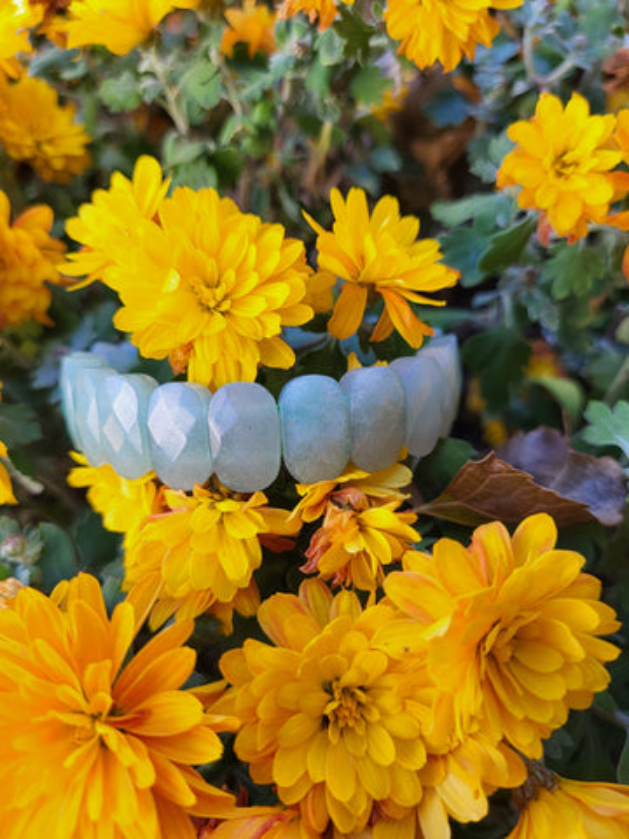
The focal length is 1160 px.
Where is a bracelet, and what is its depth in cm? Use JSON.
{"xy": [259, 420], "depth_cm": 19.5}
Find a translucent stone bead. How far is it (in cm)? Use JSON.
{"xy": [245, 436], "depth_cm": 19.5}
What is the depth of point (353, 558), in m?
0.194
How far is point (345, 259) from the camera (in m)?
0.208
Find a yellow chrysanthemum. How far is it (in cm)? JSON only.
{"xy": [507, 628], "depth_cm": 18.0}
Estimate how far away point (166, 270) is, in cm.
19.7
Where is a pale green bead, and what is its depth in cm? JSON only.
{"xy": [180, 434], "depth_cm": 19.5}
